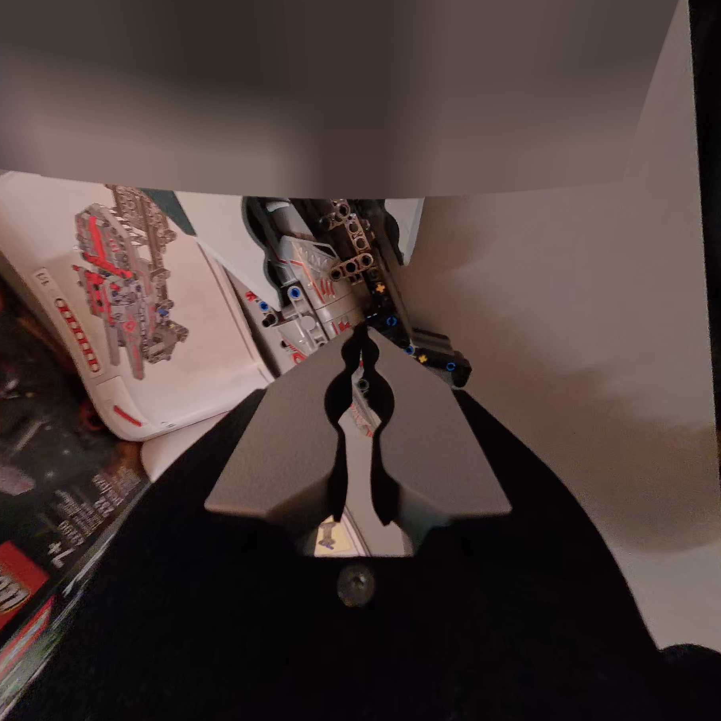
### From the camera's point of view, which is nearer: the point at 154,299 or the point at 657,490? Tell me briefly.
The nearer one is the point at 154,299.

### Is the point at 416,615 nearer to the point the photo was taken from than the point at 625,517? Reply YES or NO.
YES

### What distance separates the point at 660,126 from the camera? A rough figure will do. Tell me briefly.
The point at 660,126 sits about 0.20 m away.

